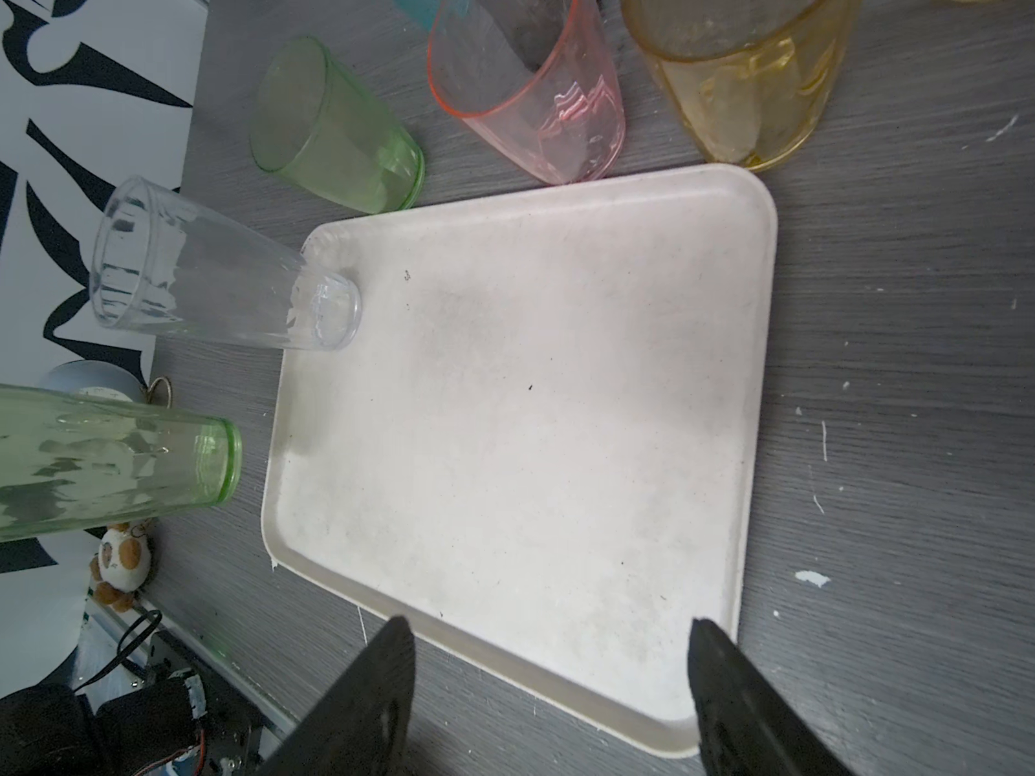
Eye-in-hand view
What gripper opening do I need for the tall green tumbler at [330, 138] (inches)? 3.0 inches
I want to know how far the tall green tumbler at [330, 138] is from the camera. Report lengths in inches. 10.4 inches
